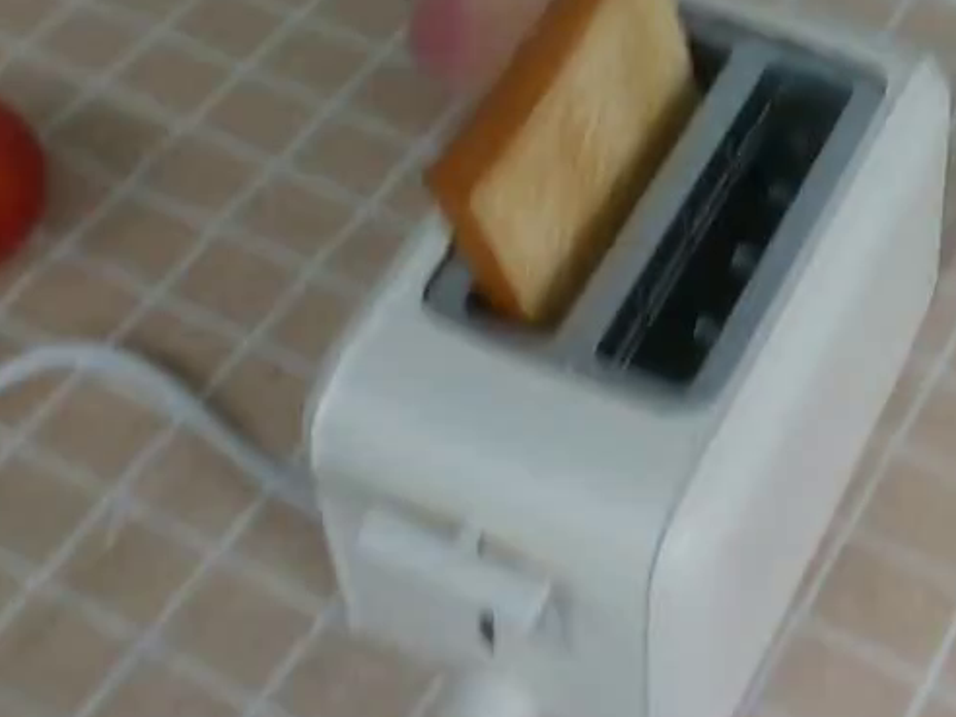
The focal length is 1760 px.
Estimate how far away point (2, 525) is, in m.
0.644
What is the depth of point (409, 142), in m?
0.756
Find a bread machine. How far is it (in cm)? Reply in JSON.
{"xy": [638, 430], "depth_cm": 46.8}
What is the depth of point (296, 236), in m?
0.726
